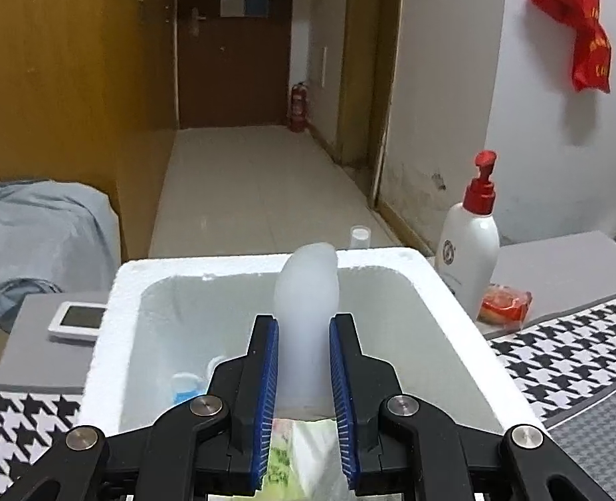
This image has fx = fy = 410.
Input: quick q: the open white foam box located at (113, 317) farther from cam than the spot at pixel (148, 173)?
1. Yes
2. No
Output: 2
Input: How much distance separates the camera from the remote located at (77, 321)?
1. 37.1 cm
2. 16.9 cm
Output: 1
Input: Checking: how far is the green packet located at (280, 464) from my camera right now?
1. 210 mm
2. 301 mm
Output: 1
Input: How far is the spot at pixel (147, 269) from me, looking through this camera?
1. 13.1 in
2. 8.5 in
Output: 2
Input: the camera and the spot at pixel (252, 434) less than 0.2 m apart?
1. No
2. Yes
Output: 2
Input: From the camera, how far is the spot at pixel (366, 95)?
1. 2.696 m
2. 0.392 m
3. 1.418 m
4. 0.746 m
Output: 1
